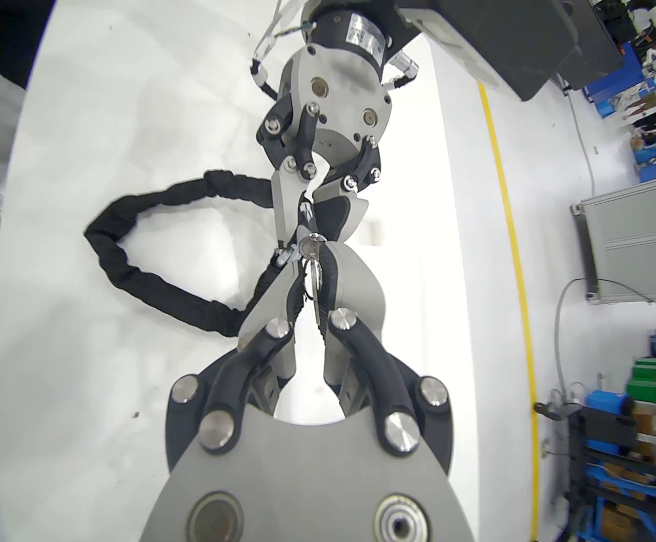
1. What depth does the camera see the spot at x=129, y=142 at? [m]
0.249
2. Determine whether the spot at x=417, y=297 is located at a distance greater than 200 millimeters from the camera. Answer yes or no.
Yes.
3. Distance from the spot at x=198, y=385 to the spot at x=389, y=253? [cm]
29.2
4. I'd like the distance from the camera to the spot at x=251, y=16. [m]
0.320
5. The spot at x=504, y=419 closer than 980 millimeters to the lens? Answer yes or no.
No.
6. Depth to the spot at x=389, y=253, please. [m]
0.329
